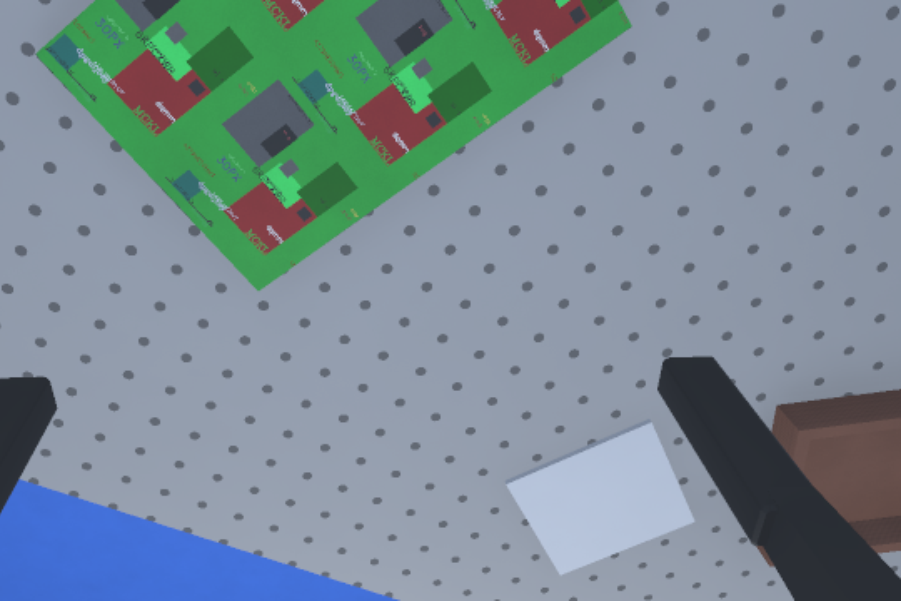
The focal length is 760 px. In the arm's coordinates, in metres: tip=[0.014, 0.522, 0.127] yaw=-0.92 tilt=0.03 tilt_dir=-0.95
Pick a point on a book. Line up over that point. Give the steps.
Book: at (309, 101)
Going straight down, the gripper lands at: (334, 89)
Error right in the image ~ -0.009 m
Error up in the image ~ -0.004 m
Image right, in the arm's axes = (cos(yaw), sin(yaw)) = (cos(-0.92), sin(-0.92)) = (0.606, -0.796)
Image up, in the arm's axes = (-sin(yaw), cos(yaw)) = (0.796, 0.606)
Move = error right * image right + error up * image up = -0.009 * (0.606, -0.796) + (-0.004) * (0.796, 0.606) = (-0.009, 0.005) m
Target = tip + move = (0.014, 0.522) + (-0.009, 0.005) = (0.005, 0.527) m
Distance to move = sqrt((-0.009)**2 + 0.005**2) = 0.010 m
Lined up to begin with (within 0.02 m)? 0.010 < 0.02, so yes
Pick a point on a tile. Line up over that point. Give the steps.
Tile: at (603, 498)
Going straight down, the gripper lands at: (334, 89)
Error right in the image ~ 0.140 m
Error up in the image ~ -0.232 m
Image right, in the arm's axes = (cos(yaw), sin(yaw)) = (cos(-0.92), sin(-0.92)) = (0.606, -0.796)
Image up, in the arm's axes = (-sin(yaw), cos(yaw)) = (0.796, 0.606)
Move = error right * image right + error up * image up = 0.140 * (0.606, -0.796) + (-0.232) * (0.796, 0.606) = (-0.100, -0.252) m
Target = tip + move = (0.014, 0.522) + (-0.100, -0.252) = (-0.086, 0.270) m
Distance to move = sqrt((-0.100)**2 + (-0.252)**2) = 0.271 m
Lined up to begin with (within 0.02 m)? 0.271 >= 0.02, so no
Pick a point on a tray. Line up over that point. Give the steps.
Tray: at (851, 459)
Going straight down, the gripper lands at: (334, 89)
Error right in the image ~ 0.276 m
Error up in the image ~ -0.213 m
Image right, in the arm's axes = (cos(yaw), sin(yaw)) = (cos(-0.92), sin(-0.92)) = (0.606, -0.796)
Image up, in the arm's axes = (-sin(yaw), cos(yaw)) = (0.796, 0.606)
Move = error right * image right + error up * image up = 0.276 * (0.606, -0.796) + (-0.213) * (0.796, 0.606) = (-0.002, -0.349) m
Target = tip + move = (0.014, 0.522) + (-0.002, -0.349) = (0.012, 0.173) m
Distance to move = sqrt((-0.002)**2 + (-0.349)**2) = 0.349 m
Lined up to begin with (within 0.02 m)? 0.349 >= 0.02, so no
